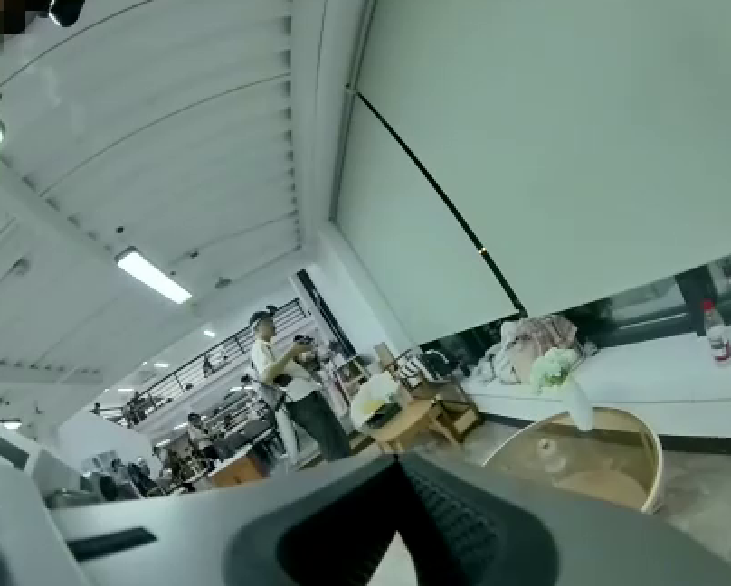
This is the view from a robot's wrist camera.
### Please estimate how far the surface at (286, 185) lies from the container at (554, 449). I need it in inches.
The distance is about 124.7 in.

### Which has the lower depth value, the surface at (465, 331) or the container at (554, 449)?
The container at (554, 449) sits closer.

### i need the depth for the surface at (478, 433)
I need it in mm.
Estimated at 1882 mm.

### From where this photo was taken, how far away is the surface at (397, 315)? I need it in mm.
Approximately 3150 mm.

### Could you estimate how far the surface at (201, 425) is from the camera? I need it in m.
It's about 4.659 m away.

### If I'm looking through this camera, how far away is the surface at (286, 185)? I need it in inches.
That's 114.9 in.

